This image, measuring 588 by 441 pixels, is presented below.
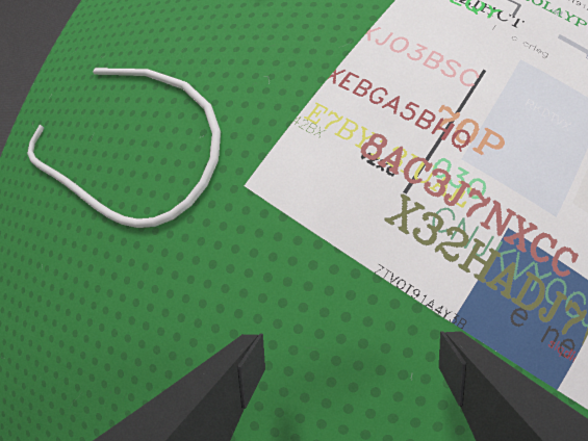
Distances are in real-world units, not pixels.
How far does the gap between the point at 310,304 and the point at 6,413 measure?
0.213m

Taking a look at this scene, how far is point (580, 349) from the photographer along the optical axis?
0.133m

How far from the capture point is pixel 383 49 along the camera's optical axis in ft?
0.643

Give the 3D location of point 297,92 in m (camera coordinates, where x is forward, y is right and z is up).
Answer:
(0.201, 0.001, 0.065)

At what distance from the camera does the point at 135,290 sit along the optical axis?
0.632 feet

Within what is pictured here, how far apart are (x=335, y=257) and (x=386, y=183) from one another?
3.9 centimetres

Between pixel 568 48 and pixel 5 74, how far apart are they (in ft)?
7.346

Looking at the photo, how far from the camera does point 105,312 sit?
0.637 feet

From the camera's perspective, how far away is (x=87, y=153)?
0.229m

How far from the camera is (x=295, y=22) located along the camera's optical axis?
21.7 cm

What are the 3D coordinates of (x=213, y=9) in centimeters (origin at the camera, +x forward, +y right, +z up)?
(23.8, -5.5, 13.6)

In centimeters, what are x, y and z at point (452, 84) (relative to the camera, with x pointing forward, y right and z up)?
(18.1, 7.6, 6.7)

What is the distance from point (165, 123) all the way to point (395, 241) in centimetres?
14.1

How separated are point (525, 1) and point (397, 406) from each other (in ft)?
0.738

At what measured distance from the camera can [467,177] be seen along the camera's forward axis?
0.166 m

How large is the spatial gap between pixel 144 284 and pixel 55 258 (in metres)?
0.071

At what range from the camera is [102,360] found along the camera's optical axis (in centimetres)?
18.7

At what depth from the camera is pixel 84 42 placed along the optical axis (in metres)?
0.268
